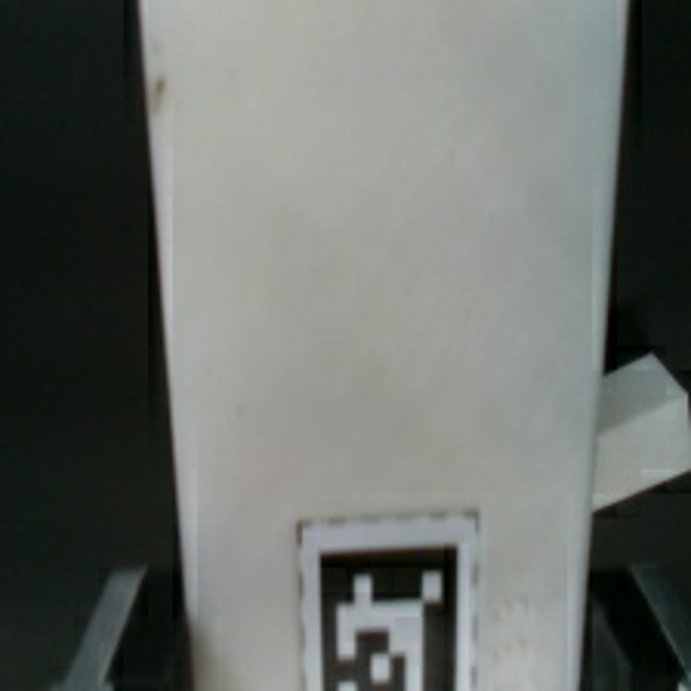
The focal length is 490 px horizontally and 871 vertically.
The spot at pixel x=91, y=550 or the white tagged panel at x=377, y=340, farther from camera?
the spot at pixel x=91, y=550
Can you estimate how far the white tagged panel at x=377, y=340 is from the spot at pixel x=131, y=168?
approx. 209 millimeters
Determine the distance from the spot at pixel x=467, y=442 to the spot at pixel x=100, y=112.
approx. 224 millimeters
Looking at this photo, what's the depth of the spot at pixel x=467, y=442?
approx. 66 millimeters
How far does the camera sit from the spot at pixel x=637, y=53?
approx. 211 millimeters
Please tell me the depth of the spot at pixel x=131, y=168 as seen from the camera.
approx. 235 millimeters
